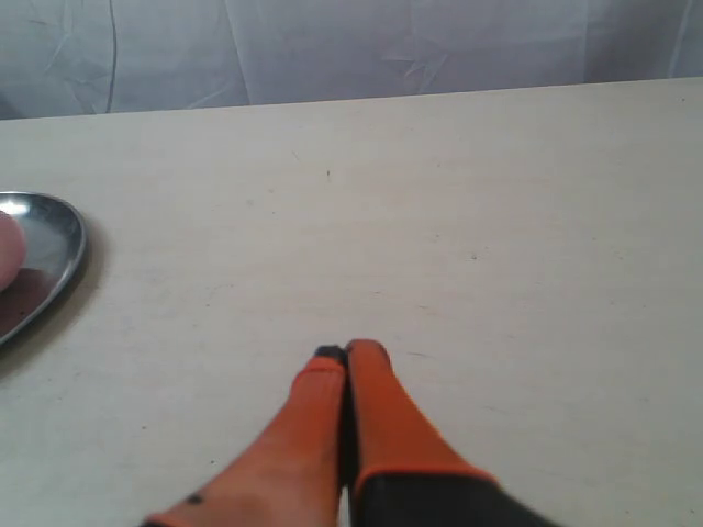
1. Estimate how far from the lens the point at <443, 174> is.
~50.9 cm
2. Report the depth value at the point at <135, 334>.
~37.5 cm
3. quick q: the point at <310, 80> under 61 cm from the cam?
no
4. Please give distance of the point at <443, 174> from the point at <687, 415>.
~28.4 cm
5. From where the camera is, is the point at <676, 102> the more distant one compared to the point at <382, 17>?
no
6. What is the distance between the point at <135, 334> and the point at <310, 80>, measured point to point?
~50.8 cm
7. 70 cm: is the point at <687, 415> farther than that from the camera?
no
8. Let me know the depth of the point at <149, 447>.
~30.4 cm
